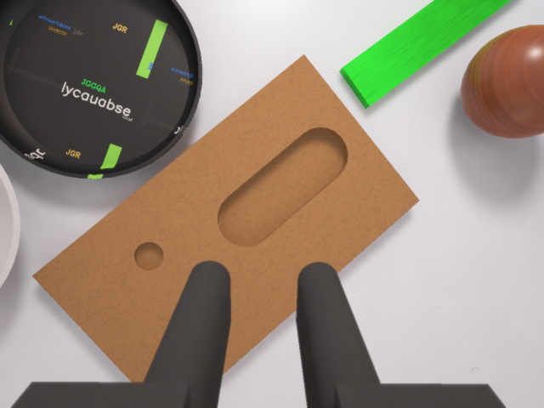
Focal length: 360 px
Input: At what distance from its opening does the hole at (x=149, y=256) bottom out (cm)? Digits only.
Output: 0.5
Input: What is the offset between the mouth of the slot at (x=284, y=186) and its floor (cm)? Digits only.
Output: 0.9
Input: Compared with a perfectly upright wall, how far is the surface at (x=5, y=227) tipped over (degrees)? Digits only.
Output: 48
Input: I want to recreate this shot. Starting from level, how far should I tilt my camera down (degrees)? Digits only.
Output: 83
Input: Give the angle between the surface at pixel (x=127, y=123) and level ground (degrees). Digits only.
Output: 0
